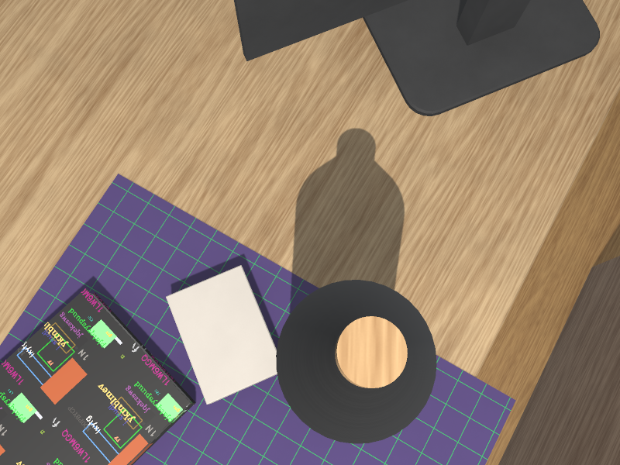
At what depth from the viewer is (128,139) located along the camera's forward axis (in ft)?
2.023

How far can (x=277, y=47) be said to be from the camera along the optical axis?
1.764 feet

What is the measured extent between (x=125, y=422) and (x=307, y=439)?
0.518 feet

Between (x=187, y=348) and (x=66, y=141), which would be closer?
(x=187, y=348)

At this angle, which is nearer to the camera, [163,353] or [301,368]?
[301,368]

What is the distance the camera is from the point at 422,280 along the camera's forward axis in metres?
0.586

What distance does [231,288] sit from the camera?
554mm

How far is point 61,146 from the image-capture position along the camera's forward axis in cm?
61.4

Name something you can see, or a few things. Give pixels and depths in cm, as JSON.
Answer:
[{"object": "bottle", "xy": [358, 359], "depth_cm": 26.2}]

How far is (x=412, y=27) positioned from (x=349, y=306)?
1.381 feet

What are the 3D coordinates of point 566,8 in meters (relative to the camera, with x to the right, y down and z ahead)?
(0.268, -0.233, 0.646)

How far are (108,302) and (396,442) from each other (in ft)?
0.958

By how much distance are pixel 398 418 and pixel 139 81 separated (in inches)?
18.00

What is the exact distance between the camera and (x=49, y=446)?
1.709ft

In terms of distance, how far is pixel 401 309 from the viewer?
1.067 feet

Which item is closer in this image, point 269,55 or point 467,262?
point 467,262

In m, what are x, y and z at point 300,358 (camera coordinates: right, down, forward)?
(-0.005, 0.064, 0.314)

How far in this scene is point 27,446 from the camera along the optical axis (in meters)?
0.521
